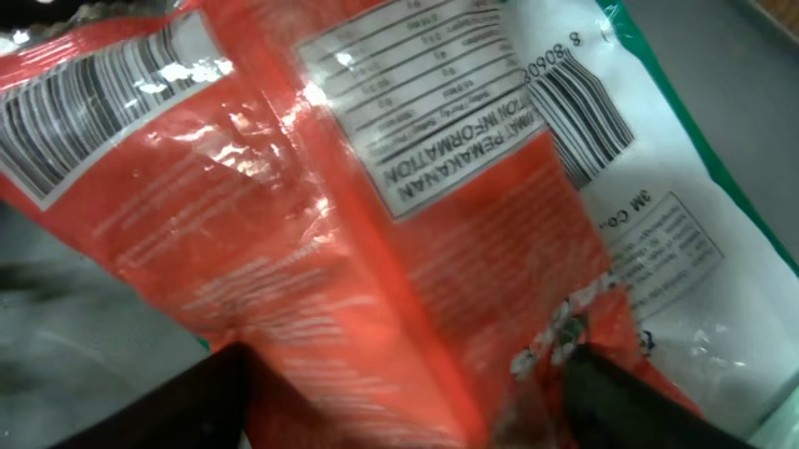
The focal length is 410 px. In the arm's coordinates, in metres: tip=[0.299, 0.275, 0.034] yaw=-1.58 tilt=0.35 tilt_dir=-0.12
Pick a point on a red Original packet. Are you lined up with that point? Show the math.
Red Original packet: pixel (284, 151)
Going straight down, the gripper lands at: (398, 368)
Error right in the picture ≈ -0.019 m
Error up in the picture ≈ 0.048 m
Picture right, in the arm's axes = (cos(yaw), sin(yaw)) = (cos(-1.58), sin(-1.58)) = (-0.009, -1.000)
Picture up, in the arm's axes = (-sin(yaw), cos(yaw)) = (1.000, -0.009)
Move = error right * picture right + error up * picture up = -0.019 * (-0.009, -1.000) + 0.048 * (1.000, -0.009) = (0.048, 0.019) m
Target = tip + move = (0.299, 0.275) + (0.048, 0.019) = (0.347, 0.294) m
Length of the move = sqrt(0.048^2 + 0.019^2) = 0.052 m
Lined up (within 0.02 m)? 0.052 >= 0.02, so no
